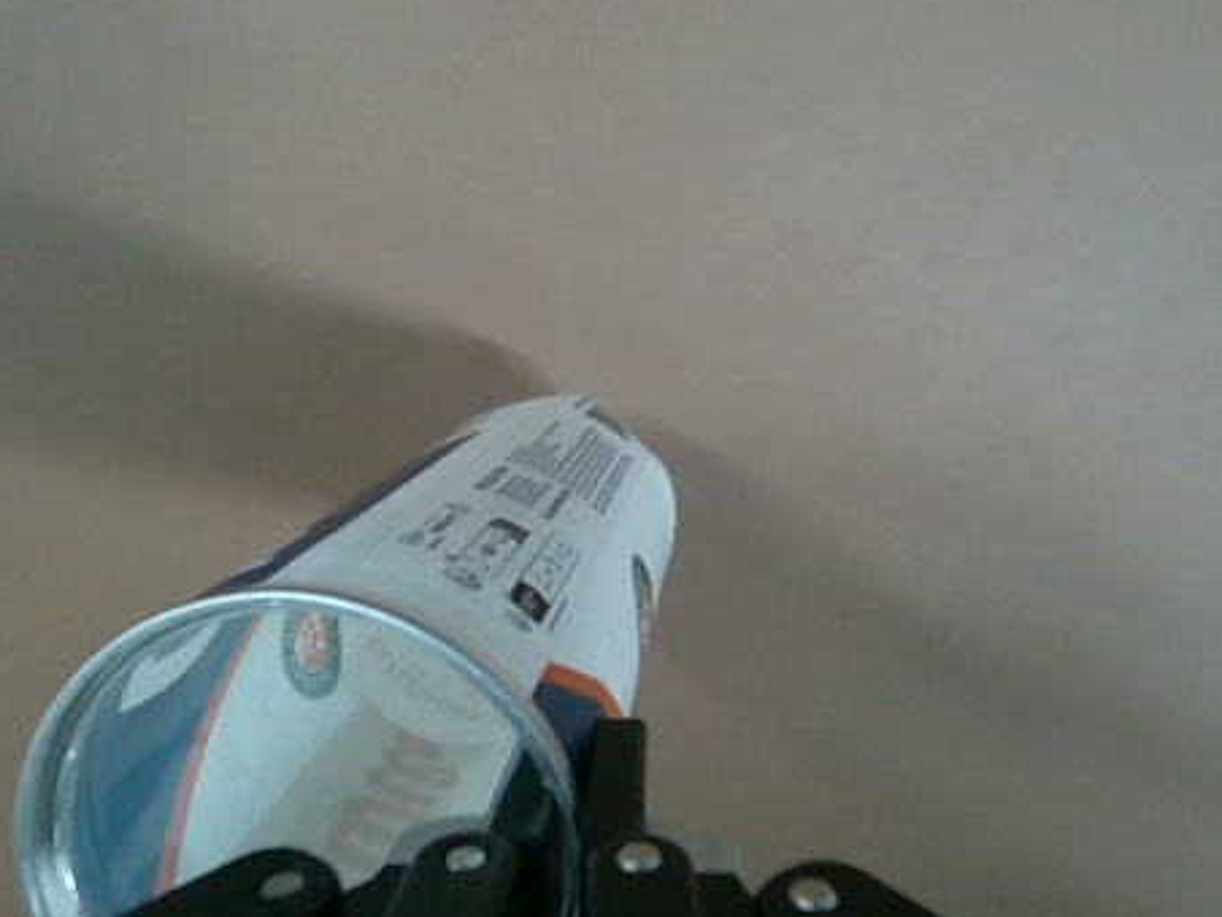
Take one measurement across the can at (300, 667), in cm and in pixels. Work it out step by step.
Real size ≈ 7.2 cm
Endpoints: (122, 633), (592, 723)
Size in the image = √((592 − 122)² + (723 − 633)²) = 479 px
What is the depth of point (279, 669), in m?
0.205
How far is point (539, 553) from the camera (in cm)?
18.6
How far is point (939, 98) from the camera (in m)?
0.363
